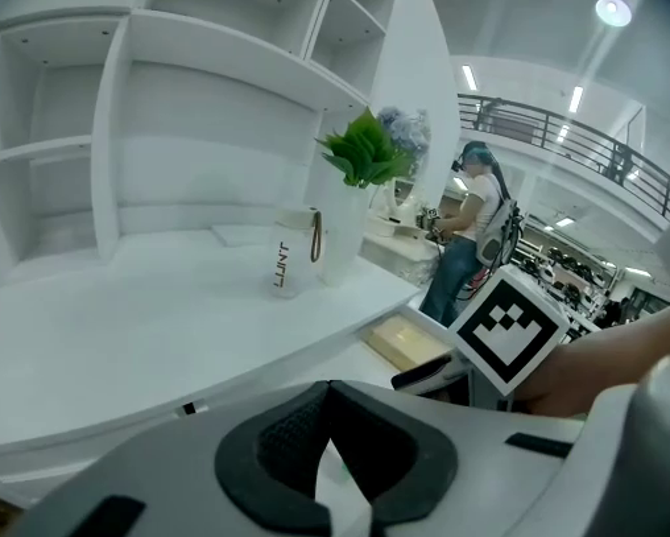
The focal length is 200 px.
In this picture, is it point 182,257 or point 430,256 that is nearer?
point 182,257

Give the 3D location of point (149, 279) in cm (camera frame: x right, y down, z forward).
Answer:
(-33.4, 1.2, 27.8)

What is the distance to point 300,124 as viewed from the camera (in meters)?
0.698

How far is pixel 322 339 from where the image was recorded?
0.271m

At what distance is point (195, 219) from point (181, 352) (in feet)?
1.796

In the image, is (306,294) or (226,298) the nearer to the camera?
(226,298)

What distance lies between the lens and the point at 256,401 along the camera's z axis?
75 millimetres

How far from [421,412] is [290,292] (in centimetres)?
29.4

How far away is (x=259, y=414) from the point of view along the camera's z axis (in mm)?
64

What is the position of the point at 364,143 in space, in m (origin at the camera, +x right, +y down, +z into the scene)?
(0.050, -0.209, 0.306)

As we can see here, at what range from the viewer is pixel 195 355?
0.600 feet

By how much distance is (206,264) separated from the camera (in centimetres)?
38.0

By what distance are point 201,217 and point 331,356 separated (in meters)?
0.597

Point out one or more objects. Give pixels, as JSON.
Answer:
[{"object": "person", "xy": [479, 217]}]

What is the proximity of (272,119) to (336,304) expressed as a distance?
691 millimetres

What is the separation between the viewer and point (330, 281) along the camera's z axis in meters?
0.432

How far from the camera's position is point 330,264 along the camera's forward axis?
1.378 feet

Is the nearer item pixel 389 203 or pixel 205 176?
pixel 205 176
